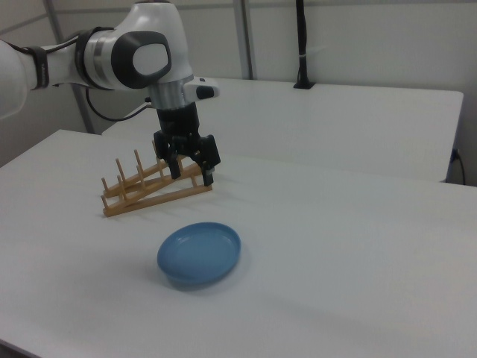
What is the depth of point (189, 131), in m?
0.848
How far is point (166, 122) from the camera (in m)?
0.839
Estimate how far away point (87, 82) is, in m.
0.775
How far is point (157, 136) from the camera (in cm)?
91.1
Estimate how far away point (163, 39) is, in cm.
74.8
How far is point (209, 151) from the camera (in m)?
0.846
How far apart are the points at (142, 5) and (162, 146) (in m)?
0.285
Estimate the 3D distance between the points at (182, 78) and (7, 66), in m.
0.310
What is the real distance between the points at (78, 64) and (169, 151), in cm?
24.0
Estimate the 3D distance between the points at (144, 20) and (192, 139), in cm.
22.8
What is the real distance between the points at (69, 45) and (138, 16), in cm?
12.7
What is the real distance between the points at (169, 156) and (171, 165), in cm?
2.7
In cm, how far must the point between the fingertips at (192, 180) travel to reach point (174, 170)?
4.8
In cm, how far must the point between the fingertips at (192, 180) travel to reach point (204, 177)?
5.4
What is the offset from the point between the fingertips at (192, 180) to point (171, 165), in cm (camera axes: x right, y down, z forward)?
-4.5, -3.2, 0.5
